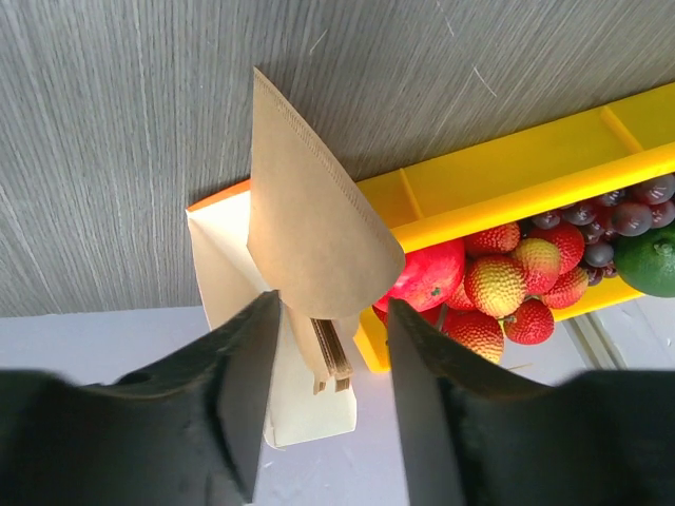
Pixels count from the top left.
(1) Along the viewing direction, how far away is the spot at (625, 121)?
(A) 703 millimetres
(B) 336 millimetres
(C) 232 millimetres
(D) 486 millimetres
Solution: C
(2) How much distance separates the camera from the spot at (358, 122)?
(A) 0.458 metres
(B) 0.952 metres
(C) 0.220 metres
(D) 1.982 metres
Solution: C
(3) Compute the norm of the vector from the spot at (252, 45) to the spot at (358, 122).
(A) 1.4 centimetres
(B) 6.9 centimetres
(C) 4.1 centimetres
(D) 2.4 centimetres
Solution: B
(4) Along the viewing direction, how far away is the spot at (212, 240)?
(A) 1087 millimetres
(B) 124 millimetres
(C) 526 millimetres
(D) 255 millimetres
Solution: D
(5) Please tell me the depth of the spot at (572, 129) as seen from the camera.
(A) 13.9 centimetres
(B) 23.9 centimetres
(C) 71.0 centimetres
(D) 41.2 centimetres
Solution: B
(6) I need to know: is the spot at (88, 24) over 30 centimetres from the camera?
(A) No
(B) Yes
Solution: A
